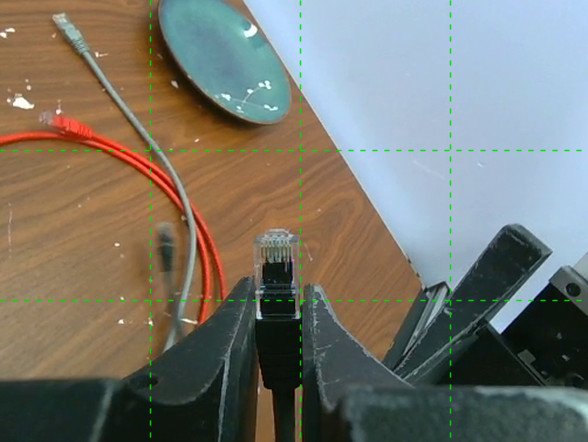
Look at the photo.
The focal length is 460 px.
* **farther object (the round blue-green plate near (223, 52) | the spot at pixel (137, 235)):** The round blue-green plate near (223, 52).
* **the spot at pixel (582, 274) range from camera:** 198 millimeters.
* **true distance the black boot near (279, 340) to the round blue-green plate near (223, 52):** 574 millimeters.
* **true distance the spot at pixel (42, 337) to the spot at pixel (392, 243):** 556 millimeters.
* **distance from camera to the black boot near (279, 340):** 123 millimeters.
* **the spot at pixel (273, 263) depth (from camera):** 128 millimeters.
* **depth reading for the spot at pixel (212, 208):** 498 millimeters.
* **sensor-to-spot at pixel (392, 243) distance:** 761 millimeters.
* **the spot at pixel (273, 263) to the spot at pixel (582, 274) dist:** 152 millimeters.
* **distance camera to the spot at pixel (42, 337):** 326 millimeters.
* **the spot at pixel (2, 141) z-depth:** 360 millimeters.
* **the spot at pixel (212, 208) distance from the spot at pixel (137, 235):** 101 millimeters.
